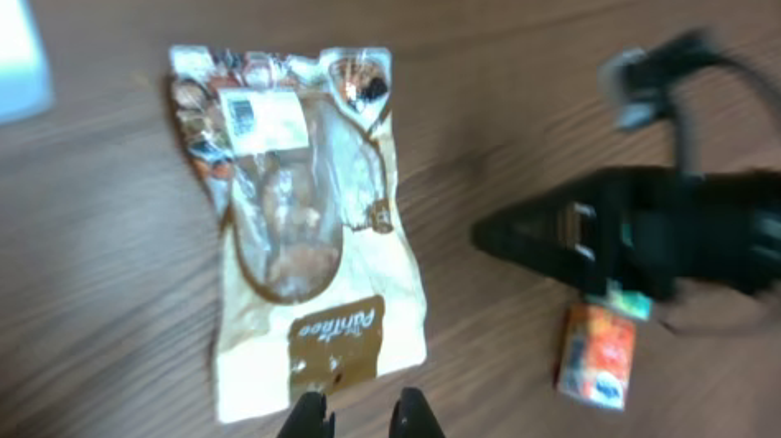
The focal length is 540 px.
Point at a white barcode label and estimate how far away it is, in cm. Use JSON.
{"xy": [261, 112], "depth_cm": 32.1}
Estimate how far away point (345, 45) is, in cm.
38.4
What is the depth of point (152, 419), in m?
0.307
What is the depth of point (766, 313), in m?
0.575
